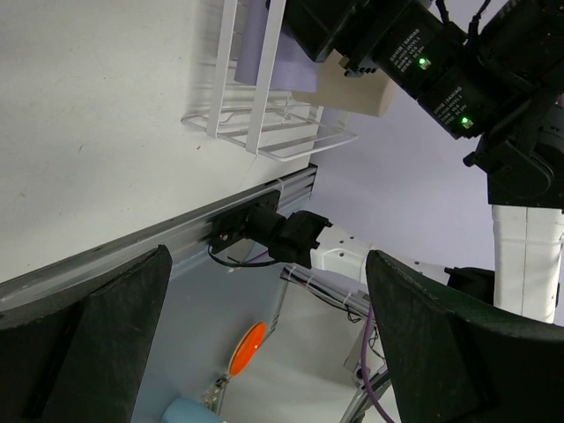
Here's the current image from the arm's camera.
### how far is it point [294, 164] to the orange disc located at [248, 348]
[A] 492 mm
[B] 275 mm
A

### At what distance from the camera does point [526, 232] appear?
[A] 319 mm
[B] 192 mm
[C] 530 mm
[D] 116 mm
A

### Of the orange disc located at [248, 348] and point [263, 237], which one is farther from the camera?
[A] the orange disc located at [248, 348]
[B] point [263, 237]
A

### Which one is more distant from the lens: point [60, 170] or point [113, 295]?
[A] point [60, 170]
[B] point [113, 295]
A

